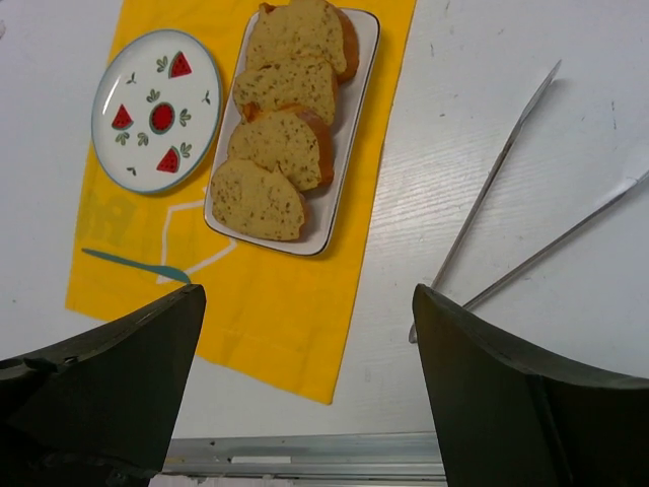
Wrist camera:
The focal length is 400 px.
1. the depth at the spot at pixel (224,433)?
17.9 inches.
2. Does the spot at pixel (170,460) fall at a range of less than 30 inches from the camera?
Yep.
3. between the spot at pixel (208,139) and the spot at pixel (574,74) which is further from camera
The spot at pixel (208,139).
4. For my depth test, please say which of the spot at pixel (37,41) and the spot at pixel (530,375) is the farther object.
The spot at pixel (37,41).
